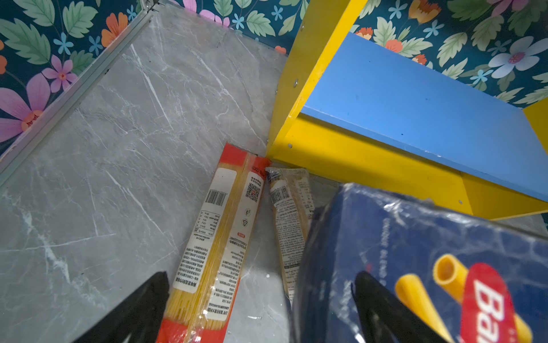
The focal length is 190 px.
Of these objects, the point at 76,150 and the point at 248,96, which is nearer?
the point at 76,150

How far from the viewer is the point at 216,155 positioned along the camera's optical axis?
0.34 metres

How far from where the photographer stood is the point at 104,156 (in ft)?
0.96

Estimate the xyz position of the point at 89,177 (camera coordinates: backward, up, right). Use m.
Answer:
(-0.276, -0.005, -0.251)

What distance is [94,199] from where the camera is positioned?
0.878ft

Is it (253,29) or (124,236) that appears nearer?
(124,236)

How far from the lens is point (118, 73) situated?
1.158ft

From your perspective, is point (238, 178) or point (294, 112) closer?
point (294, 112)

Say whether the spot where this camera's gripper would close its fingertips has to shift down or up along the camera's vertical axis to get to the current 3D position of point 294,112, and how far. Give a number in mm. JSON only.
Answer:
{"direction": "up", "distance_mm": 124}

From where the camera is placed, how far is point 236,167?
0.31 meters

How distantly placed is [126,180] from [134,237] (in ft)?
0.27

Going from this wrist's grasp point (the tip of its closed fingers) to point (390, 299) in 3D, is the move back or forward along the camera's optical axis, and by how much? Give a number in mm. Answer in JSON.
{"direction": "back", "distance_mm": 22}

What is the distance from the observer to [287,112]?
0.27 m

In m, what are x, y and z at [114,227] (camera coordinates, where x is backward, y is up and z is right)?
(-0.261, -0.069, -0.202)

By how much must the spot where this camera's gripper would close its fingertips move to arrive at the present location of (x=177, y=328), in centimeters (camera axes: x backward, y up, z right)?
(-11.6, -10.8, -9.3)

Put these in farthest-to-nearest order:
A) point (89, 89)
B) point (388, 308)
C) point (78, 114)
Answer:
point (89, 89) → point (78, 114) → point (388, 308)

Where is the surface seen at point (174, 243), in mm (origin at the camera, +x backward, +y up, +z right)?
(-273, -94, -126)

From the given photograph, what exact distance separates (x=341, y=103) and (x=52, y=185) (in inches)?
15.94

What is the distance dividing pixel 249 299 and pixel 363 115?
284 millimetres

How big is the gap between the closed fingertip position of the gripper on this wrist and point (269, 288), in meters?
0.22

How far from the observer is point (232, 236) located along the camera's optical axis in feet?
0.88

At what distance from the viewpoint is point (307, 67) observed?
217 mm

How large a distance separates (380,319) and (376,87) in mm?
301

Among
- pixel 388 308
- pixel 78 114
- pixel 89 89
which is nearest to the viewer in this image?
pixel 388 308

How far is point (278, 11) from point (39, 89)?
494mm

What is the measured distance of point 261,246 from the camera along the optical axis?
0.996ft

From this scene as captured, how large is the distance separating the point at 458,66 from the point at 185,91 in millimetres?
645
